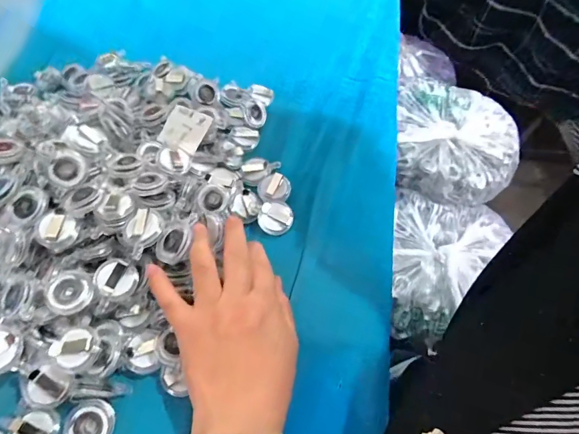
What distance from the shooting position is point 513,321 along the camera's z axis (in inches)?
9.88

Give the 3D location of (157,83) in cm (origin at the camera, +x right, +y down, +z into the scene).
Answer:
(-14.9, -15.1, 41.0)

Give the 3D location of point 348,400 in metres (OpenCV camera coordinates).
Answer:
(0.043, 0.134, 0.292)

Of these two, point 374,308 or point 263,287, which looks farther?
point 374,308

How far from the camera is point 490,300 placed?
0.839ft

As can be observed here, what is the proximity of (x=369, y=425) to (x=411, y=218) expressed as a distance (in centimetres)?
41.8

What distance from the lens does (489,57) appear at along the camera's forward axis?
0.785 feet

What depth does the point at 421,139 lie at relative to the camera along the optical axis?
65.5 centimetres

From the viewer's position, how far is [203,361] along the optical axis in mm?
249

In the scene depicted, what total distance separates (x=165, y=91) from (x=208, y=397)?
31.5 centimetres

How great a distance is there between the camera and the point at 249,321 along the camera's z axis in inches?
10.14

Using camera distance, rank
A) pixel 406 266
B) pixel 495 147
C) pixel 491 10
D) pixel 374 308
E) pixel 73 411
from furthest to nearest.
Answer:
pixel 495 147
pixel 406 266
pixel 374 308
pixel 73 411
pixel 491 10

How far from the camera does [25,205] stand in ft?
0.945

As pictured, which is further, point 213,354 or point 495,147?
point 495,147

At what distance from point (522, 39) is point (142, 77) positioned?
39.0cm

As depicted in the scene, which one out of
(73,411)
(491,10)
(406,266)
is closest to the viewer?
(491,10)

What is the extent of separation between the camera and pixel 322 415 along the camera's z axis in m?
0.284

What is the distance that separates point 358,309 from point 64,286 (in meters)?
0.232

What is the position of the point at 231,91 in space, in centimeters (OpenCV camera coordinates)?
(-6.8, -14.7, 42.7)

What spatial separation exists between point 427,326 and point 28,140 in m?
0.559

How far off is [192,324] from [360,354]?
0.446 feet

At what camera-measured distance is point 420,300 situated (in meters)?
0.595

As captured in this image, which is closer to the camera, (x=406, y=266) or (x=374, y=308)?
(x=374, y=308)
